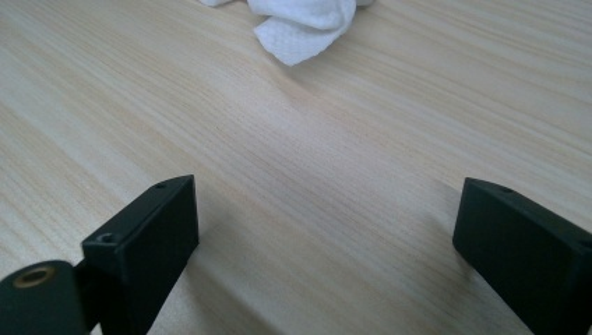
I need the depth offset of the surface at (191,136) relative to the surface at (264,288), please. Close to 2.6 cm.
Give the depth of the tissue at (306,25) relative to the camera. It's roughly 13.6 cm from the lens.
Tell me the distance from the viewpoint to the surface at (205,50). That's 14.2 cm.
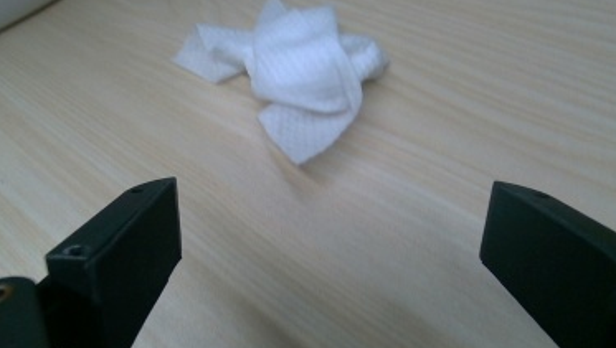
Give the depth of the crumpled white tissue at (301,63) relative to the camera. It's roughly 15.1 cm from the lens.
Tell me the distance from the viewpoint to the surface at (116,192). That's 14.7 cm.
